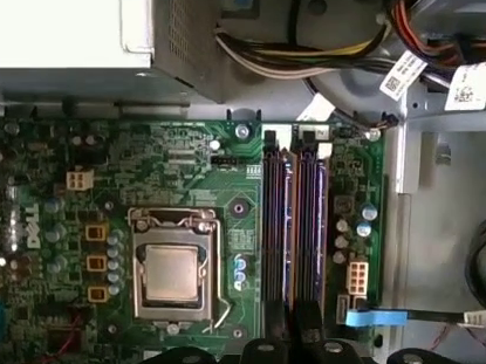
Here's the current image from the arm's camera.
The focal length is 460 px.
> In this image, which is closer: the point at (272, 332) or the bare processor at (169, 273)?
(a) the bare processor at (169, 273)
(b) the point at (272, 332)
(b)
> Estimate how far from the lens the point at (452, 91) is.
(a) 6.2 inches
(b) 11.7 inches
(a)
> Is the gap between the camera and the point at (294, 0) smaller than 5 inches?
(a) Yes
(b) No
(b)
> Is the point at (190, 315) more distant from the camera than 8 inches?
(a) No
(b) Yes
(b)
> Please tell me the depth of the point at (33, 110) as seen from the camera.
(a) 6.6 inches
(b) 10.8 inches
(b)
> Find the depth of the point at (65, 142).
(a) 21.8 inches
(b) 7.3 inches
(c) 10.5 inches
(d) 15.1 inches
(c)
